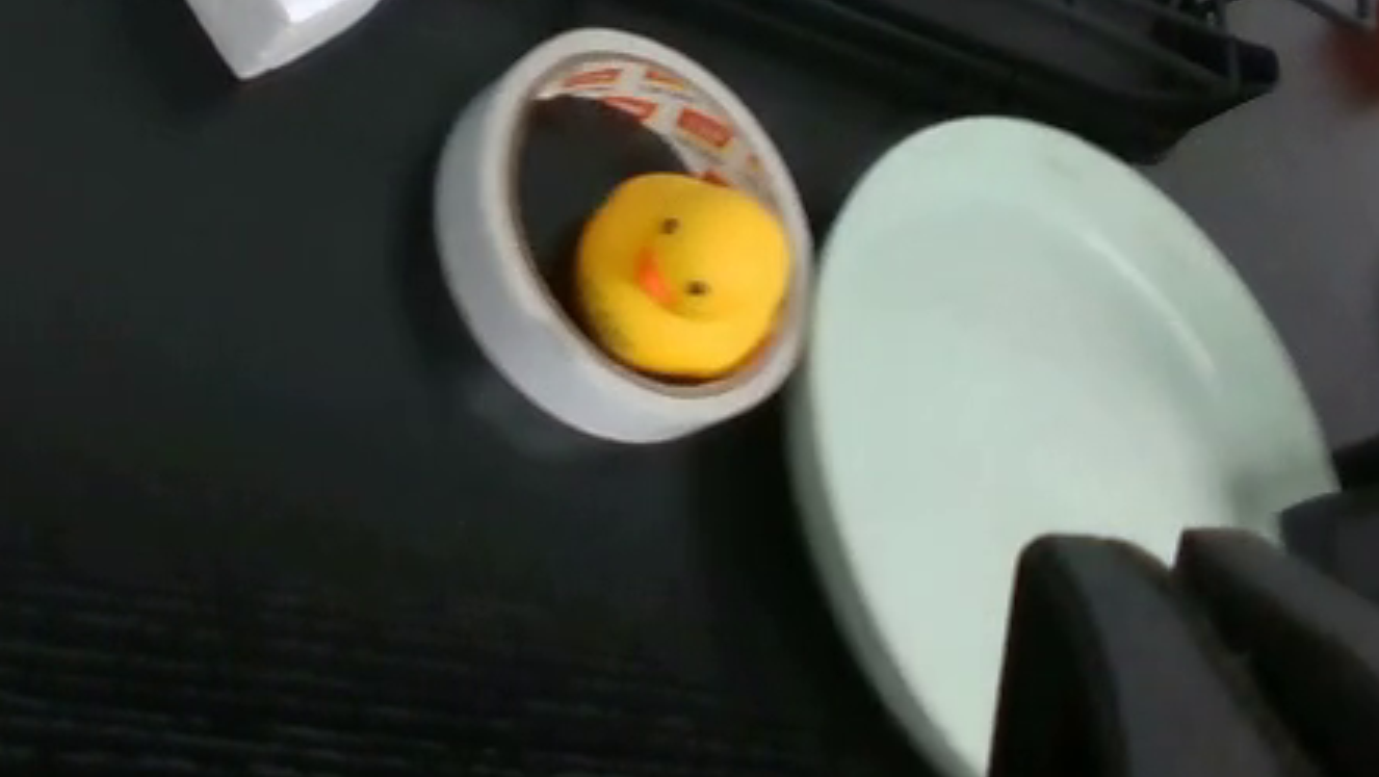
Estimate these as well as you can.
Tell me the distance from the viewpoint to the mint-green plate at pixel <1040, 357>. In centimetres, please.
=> about 51.2 cm
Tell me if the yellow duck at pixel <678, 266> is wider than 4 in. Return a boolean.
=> false
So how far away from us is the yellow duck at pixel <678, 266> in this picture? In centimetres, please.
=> about 40.0 cm
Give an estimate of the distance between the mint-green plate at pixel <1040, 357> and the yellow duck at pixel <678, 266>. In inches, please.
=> about 6.4 in
